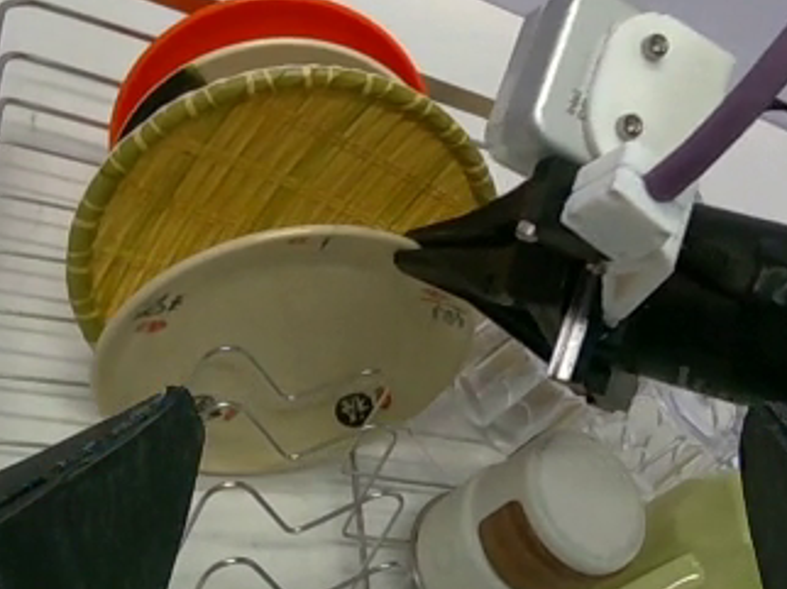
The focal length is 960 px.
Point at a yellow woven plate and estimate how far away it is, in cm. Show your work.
Position in the image: (294, 145)
Edges: (69, 241), (444, 111)
Span in pixels = √((444 - 69)² + (241 - 111)²) = 397 px
Physical span ≈ 14.9 cm
Distance = focal length · physical span / span in pixels = 960 · 14.9 / 397 = 36.0 cm
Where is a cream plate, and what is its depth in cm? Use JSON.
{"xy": [304, 345], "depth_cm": 39.9}
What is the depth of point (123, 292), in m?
0.38
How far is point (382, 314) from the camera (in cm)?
39.9
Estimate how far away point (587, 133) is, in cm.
20.5
